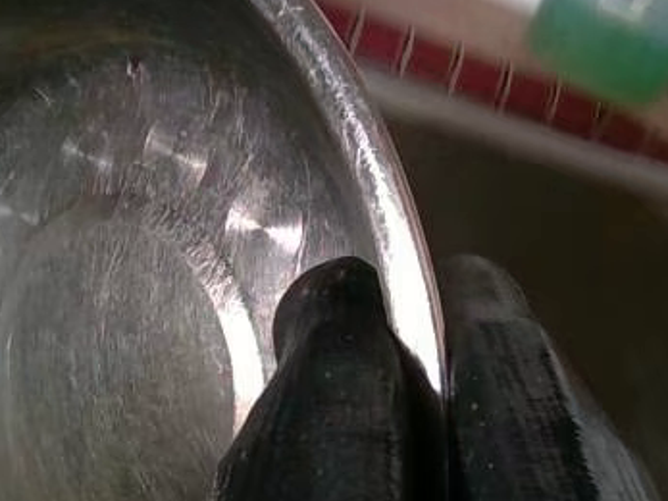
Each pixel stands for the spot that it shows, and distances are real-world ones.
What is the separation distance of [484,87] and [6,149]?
17.4cm

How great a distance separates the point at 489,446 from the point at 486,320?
15mm

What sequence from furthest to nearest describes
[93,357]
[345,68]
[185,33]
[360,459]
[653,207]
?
[653,207], [93,357], [185,33], [345,68], [360,459]

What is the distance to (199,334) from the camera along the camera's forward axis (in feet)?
0.431

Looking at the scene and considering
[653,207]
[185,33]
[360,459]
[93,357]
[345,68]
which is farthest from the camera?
[653,207]

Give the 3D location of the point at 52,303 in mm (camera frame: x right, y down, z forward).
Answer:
(-56, 10, 153)

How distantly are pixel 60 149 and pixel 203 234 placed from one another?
4.0cm

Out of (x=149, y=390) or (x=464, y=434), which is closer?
(x=464, y=434)

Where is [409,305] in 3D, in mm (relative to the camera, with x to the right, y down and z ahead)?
(7, 5, 75)

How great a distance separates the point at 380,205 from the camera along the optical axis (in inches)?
3.10

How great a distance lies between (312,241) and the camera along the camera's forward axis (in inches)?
4.46

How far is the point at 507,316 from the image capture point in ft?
0.249

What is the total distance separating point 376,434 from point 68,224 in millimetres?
106

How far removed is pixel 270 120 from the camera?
11.7 centimetres

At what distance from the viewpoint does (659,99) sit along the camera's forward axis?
0.309 metres

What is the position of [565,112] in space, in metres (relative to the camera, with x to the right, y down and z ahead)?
(0.083, -0.050, 0.280)

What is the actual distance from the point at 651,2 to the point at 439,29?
75 millimetres

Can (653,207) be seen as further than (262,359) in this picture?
Yes

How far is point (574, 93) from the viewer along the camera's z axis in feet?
0.946

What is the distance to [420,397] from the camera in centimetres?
7.2

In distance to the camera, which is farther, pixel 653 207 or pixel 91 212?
pixel 653 207

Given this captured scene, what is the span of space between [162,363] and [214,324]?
14 mm

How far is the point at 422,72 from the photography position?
0.272 m
